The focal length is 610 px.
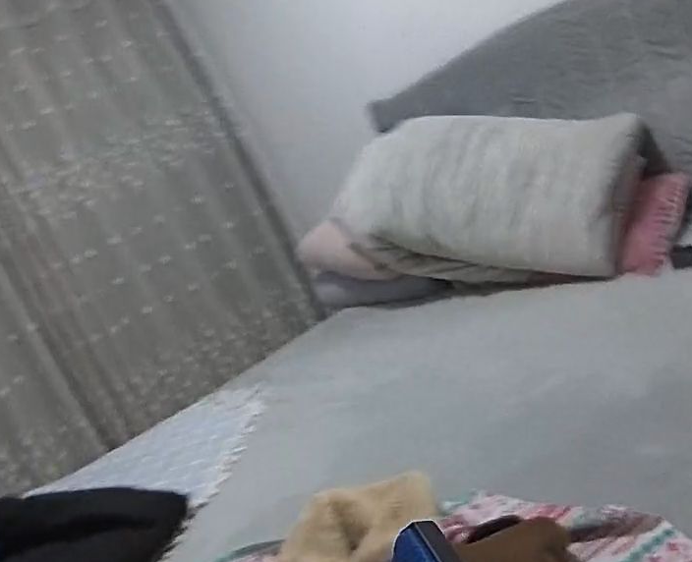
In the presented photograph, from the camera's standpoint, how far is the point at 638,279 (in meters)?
1.296

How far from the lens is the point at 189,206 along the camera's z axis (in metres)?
2.820

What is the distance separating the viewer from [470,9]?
6.305 ft

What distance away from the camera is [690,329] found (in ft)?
3.251

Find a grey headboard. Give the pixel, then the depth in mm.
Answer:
(637, 62), 1478 mm

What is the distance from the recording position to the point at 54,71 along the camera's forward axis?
2537 mm

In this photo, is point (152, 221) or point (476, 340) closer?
point (476, 340)

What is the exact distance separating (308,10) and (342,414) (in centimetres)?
186.5

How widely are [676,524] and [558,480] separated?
0.683 feet

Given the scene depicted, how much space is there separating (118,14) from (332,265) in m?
1.843

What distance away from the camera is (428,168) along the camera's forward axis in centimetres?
166.8

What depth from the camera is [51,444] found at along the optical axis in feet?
7.613

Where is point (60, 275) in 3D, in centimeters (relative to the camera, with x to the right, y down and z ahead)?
(-123.5, -4.4, 244.5)

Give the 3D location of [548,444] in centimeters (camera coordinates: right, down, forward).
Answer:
(32.1, 23.6, 87.5)

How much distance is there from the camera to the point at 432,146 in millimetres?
1691

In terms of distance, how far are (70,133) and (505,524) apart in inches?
100.82

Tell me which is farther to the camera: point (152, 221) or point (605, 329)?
point (152, 221)

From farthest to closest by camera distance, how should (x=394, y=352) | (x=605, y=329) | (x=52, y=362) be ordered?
(x=52, y=362)
(x=394, y=352)
(x=605, y=329)
